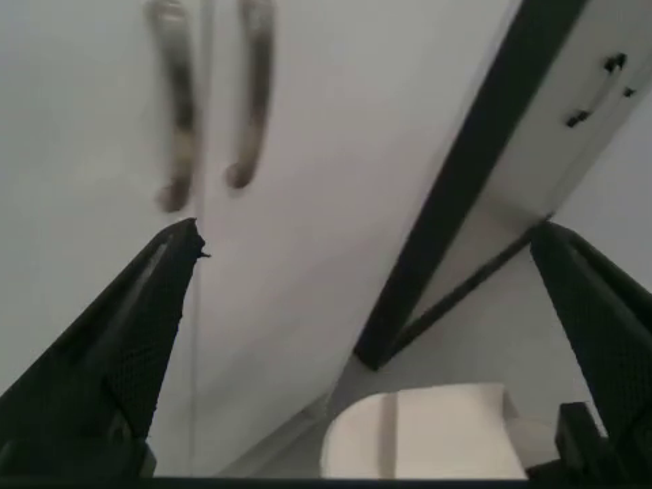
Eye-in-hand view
Q: Quick sanity check: the spot at (300, 93) more than 400 millimeters out from the camera? Answer yes or no.
A: no
Q: What's the camera's distance to the spot at (344, 65), in mm? Tell me briefly.
A: Roughly 303 millimeters from the viewpoint.
Q: closer one? the spot at (200, 173) / the spot at (349, 166)
Tell me briefly.
A: The spot at (200, 173).
Q: The spot at (29, 56) is how far from the camera, in mm? Answer in a sentence.
A: The depth is 162 millimeters.
Q: For this image, determine the depth of the spot at (254, 336). Answer in mm. Tell me briefly.
A: Maybe 385 millimeters.
Q: How far do you reckon the spot at (300, 93) is from the spot at (29, 56), in mm? Tell me briefly.
A: About 154 millimeters.
